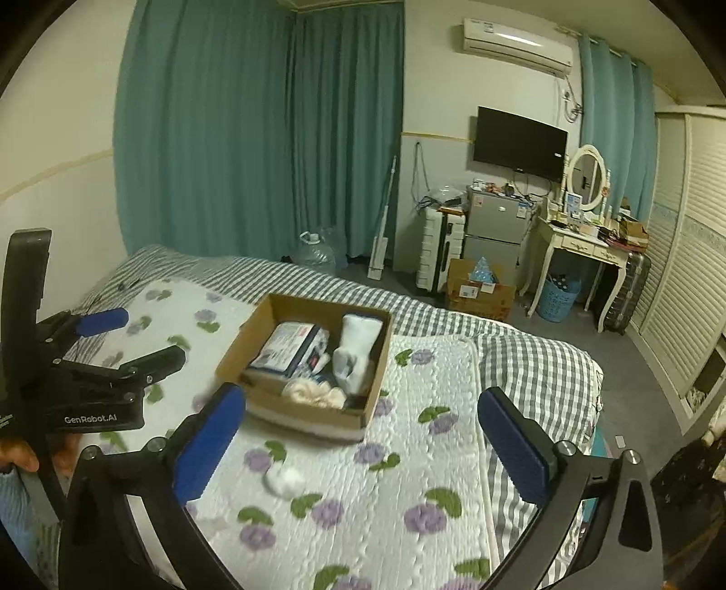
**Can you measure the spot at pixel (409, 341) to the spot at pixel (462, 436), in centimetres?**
The distance is about 23 centimeters.

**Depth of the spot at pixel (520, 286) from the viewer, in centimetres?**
The camera is 192 centimeters from the spot at pixel (520, 286).

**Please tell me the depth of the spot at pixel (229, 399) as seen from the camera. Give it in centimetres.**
Its depth is about 9 centimeters.

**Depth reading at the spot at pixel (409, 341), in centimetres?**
Around 51 centimeters.

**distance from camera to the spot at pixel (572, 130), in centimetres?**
Approximately 129 centimeters.

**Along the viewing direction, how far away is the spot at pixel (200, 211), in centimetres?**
Maybe 123 centimeters.

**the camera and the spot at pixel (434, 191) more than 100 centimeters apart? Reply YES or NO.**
YES.

